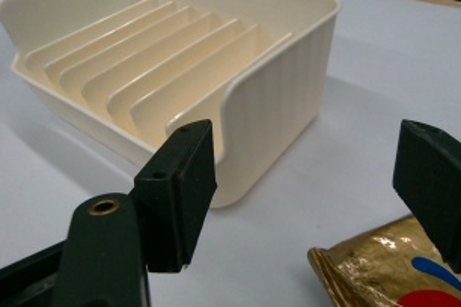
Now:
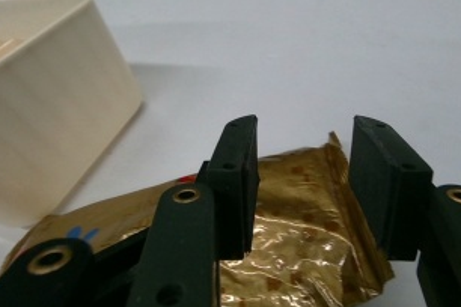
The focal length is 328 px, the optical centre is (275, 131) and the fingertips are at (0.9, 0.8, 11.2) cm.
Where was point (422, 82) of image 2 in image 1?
out of view
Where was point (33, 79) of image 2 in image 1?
[285, 72]
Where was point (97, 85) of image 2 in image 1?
[307, 88]
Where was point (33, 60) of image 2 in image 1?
[292, 56]
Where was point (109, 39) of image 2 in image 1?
[329, 48]
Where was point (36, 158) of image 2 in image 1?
[254, 145]
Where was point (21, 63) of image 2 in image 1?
[286, 57]
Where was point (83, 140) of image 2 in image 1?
[280, 137]
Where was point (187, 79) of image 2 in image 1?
[360, 100]
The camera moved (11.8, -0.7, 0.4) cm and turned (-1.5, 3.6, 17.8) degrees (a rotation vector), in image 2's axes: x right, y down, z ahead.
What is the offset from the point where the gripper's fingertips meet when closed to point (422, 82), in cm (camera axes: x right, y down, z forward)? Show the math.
Match in image 1: out of view, so can't triangulate
Depth ≈ 21.8 cm
Right of the camera = (x - centre x) · depth / focal length = (422 - 275) · 21.8 / 328 = 9.8 cm
Down from the camera = (y - centre y) · depth / focal length = (82 - 131) · 21.8 / 328 = -3.3 cm
Offset = (right, down, depth) - fingertips = (9.8, -3.3, 21.8) - (0.9, 0.8, 11.2) = (8.9, -4.1, 10.6) cm
Between the fingers? no
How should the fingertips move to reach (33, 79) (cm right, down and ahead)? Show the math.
Match in image 1: (285, 72)
Lens distortion: small
Corrected for the turn = (285, 72) rotated by (1.5, -3.6, -17.8) degrees = (245, 66)
Parallax in x = 245 - 33 = 212 px
Pixels from centre = 245 - 275 = -30 px
Depth = (focal length · move right - pixels from centre · move ahead) / parallax = (328 · 11.8 - (-30) · 0.4) / 212 = (3870.4 - (-12)) / 212 = 3882.4 / 212 = 18.3 cm
Right of the camera ≈ -13.7 cm
Down from the camera ≈ -3.0 cm
Offset = (right, down, depth) - fingertips = (-13.7, -3.0, 18.3) - (0.9, 0.8, 11.2) = (-14.6, -3.8, 7.1) cm
Between the fingers? no
